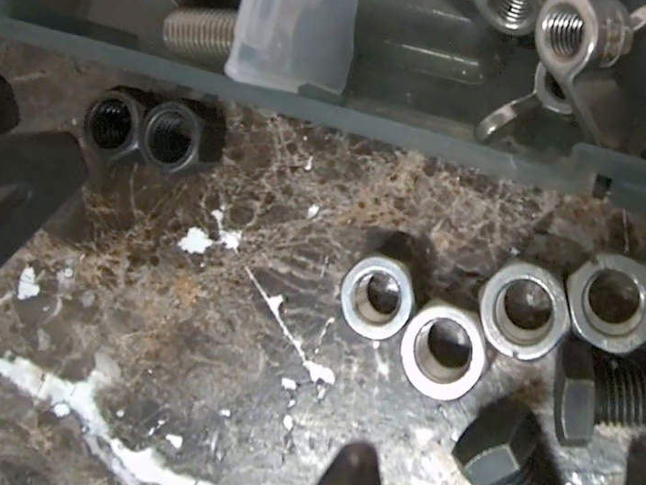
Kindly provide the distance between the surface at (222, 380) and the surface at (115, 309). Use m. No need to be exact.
approx. 0.04 metres
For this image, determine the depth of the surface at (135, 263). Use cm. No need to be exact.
approx. 23 centimetres
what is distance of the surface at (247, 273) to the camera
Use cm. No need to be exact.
approx. 21 centimetres
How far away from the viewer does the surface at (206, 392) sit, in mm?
approx. 221 millimetres
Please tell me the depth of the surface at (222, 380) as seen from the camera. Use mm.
approx. 218 millimetres
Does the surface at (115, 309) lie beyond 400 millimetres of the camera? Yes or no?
no
